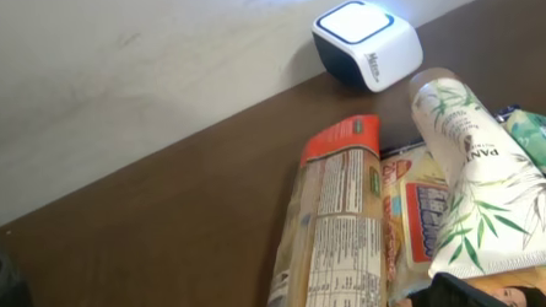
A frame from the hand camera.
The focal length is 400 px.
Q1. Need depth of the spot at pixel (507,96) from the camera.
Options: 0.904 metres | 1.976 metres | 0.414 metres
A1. 0.414 metres

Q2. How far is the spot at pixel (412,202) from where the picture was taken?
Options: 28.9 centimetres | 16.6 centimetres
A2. 28.9 centimetres

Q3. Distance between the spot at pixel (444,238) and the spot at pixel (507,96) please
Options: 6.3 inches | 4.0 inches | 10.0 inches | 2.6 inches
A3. 10.0 inches

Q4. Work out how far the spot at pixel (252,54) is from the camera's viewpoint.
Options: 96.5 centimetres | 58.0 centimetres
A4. 58.0 centimetres

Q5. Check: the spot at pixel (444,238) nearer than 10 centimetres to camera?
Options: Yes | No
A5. No

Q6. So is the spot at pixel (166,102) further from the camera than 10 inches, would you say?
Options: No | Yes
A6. Yes

